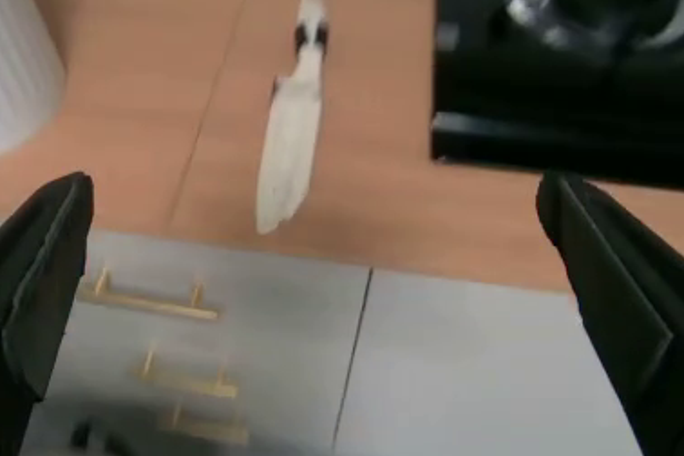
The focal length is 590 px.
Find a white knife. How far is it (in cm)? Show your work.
Location: (297, 100)
Opposite edges: (270, 110), (319, 118)
Apparent size = sqrt((319 - 270)^2 + (118 - 110)^2) = 50 px
Physical size ≈ 4.0 cm
Distance = focal length * physical size / apparent size = 590 * 4.0 / 50 = 47.2 cm
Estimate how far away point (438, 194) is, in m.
0.451
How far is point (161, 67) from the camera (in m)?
0.530
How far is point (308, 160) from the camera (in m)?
0.460
